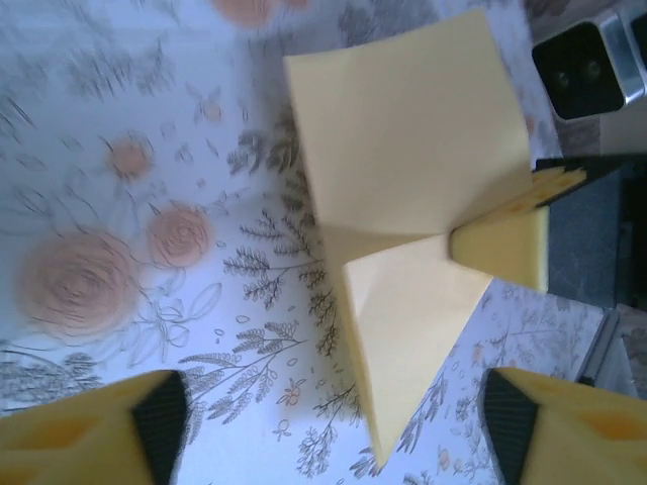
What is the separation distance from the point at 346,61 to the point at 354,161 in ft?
0.15

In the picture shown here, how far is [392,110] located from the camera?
0.569ft

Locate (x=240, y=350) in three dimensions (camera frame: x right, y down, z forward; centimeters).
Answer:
(-4.1, 5.0, 18.5)

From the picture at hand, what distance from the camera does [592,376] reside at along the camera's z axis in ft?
1.69

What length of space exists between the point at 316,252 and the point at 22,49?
6.07 inches

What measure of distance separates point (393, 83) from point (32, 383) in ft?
0.59

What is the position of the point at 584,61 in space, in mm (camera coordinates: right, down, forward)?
(113, -80, 170)

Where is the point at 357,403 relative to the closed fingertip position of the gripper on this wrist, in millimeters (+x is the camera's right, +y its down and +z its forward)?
(16, 60, 136)

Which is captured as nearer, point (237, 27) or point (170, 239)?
point (170, 239)

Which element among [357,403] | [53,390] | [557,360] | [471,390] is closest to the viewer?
[53,390]

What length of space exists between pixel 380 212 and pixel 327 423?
0.400ft

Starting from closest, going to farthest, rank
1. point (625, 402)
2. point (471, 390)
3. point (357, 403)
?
1. point (625, 402)
2. point (357, 403)
3. point (471, 390)

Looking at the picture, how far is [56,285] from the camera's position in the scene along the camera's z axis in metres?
0.14

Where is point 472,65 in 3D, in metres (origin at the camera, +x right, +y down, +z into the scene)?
(0.066, -0.081, 0.177)

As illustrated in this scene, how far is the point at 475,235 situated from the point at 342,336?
4.03 inches

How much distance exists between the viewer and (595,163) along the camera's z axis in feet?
0.56

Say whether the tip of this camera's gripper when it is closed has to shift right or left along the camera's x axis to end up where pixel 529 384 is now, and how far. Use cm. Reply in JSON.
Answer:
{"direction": "right", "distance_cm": 3.9}

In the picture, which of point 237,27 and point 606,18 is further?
point 237,27

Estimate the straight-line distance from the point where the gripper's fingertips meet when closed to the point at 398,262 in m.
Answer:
0.08

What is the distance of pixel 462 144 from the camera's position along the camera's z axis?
173 mm

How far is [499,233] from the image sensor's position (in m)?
0.16

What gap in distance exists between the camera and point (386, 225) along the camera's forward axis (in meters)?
0.17

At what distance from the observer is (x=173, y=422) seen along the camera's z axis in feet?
0.28

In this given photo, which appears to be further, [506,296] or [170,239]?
[506,296]

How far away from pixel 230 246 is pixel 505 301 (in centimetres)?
29.1

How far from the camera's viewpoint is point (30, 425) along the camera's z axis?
67 millimetres

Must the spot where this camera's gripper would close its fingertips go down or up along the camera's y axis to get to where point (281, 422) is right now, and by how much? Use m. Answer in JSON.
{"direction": "down", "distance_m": 0.055}
